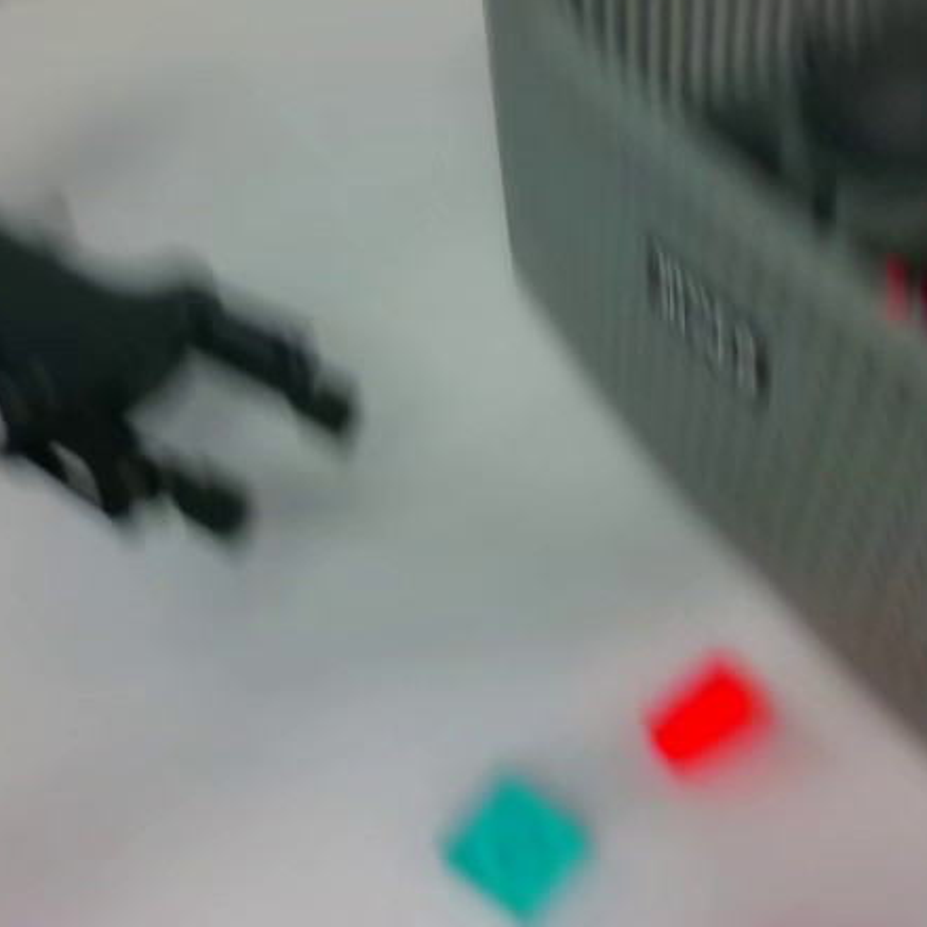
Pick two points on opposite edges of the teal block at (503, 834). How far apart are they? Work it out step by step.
Physical size ≈ 3.1 cm
Endpoints: (470, 809), (565, 882)
Apparent size = √((565 - 470)² + (882 - 809)²) = 120 px
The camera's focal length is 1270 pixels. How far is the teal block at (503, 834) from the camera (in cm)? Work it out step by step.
Distance from the camera = focal length × physical size / apparent size = 1270 × 3.1 / 120 = 32.8 cm
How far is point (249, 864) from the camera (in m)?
0.359
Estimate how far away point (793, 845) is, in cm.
34.2
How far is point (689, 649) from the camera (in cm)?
38.0
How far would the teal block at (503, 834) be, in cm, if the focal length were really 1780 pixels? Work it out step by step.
Distance from the camera = focal length × physical size / apparent size = 1780 × 3.1 / 120 = 46.0 cm
